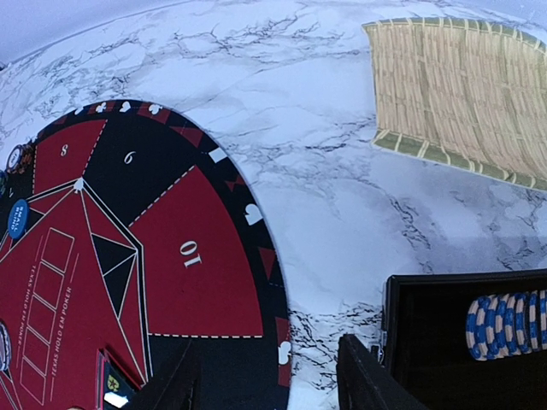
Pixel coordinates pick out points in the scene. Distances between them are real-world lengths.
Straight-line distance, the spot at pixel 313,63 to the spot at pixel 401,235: 6.5 in.
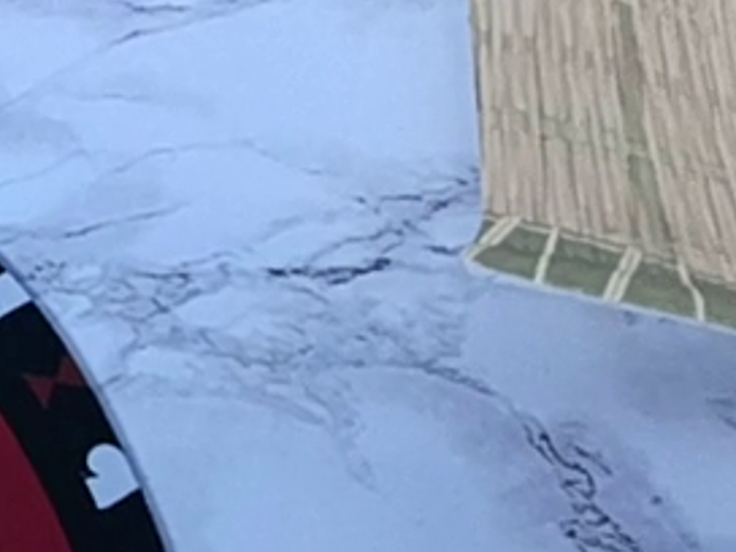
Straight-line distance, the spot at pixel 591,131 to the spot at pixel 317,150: 2.8 in.
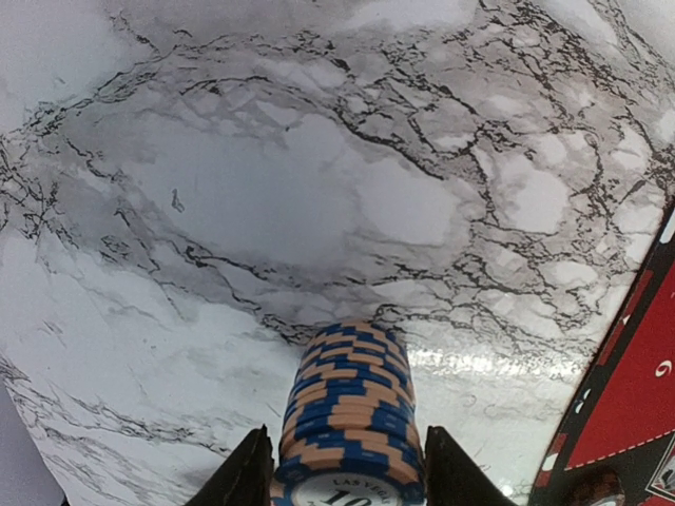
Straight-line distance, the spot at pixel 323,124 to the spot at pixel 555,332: 4.5 in.
